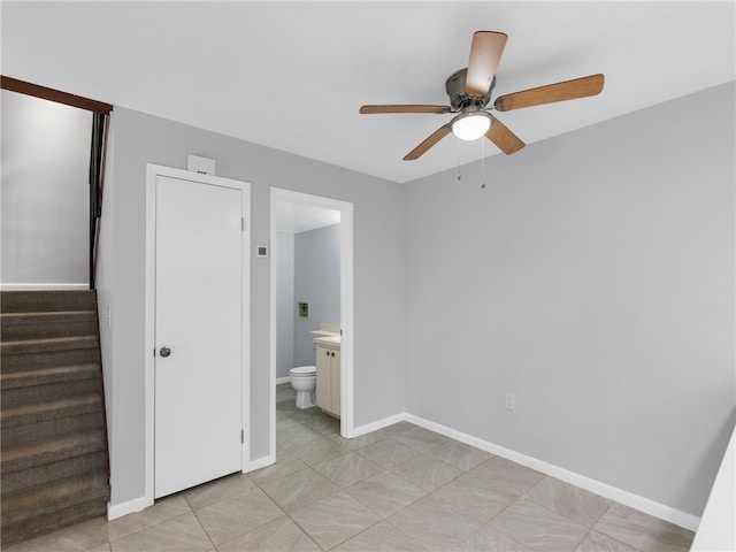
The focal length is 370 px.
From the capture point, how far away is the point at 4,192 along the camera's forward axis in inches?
149

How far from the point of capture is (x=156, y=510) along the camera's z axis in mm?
2295

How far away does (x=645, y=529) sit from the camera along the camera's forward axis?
83.4 inches

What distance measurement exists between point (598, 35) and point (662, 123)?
3.33ft

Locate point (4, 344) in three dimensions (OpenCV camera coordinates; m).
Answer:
(-2.63, 0.49, 2.67)

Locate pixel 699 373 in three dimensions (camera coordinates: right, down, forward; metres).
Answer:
(1.90, 0.56, 2.12)

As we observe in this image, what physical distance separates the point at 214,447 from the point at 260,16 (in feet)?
8.54

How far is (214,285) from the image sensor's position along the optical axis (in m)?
2.61

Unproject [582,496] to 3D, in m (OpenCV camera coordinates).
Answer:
(1.42, 1.46, 2.46)

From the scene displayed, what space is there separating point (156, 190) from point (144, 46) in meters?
0.91

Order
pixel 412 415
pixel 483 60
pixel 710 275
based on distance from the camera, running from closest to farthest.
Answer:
1. pixel 483 60
2. pixel 710 275
3. pixel 412 415

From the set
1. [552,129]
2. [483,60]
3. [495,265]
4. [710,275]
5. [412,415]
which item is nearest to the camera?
[483,60]

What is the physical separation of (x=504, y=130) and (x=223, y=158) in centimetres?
193

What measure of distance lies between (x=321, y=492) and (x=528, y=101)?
2.61m

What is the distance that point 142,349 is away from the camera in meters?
2.33

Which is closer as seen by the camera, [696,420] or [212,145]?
[696,420]

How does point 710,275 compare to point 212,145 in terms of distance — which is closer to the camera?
point 710,275

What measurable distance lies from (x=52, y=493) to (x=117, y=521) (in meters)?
0.40

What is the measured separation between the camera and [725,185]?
6.79 feet

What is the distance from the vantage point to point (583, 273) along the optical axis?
2.60 meters

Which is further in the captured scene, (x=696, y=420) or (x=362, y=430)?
(x=362, y=430)

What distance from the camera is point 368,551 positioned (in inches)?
76.7

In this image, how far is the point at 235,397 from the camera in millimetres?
2707
